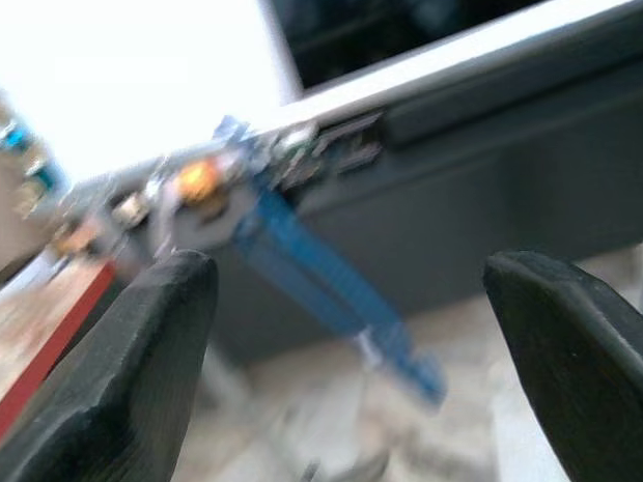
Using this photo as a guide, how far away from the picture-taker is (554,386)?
76 mm

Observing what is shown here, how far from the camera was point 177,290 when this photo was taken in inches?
2.98

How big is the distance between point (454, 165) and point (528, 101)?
260 mm

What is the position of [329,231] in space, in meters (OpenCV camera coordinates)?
(0.016, -0.018, 0.845)

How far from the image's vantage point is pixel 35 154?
3.784ft

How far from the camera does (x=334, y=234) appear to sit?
848 millimetres

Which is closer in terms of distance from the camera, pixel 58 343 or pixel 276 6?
pixel 58 343

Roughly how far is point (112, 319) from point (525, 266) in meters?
0.080

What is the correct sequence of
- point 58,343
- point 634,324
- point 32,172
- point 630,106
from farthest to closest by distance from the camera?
point 32,172 > point 630,106 > point 58,343 > point 634,324

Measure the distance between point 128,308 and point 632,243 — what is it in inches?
41.85

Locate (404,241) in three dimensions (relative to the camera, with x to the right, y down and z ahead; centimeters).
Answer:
(17.1, 0.0, 86.0)

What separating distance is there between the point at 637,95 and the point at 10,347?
1.124 m

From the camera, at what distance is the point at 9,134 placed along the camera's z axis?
113.3 centimetres

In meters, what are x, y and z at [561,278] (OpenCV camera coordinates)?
(0.045, 0.007, 0.078)

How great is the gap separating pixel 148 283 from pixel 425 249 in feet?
2.723

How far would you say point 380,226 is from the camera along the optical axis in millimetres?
844

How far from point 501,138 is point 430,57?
0.615m

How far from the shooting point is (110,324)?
6.7 centimetres

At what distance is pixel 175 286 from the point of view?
0.076m

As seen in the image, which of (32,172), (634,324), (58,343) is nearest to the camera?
(634,324)

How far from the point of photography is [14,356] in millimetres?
514

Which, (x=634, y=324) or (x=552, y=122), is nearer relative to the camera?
(x=634, y=324)
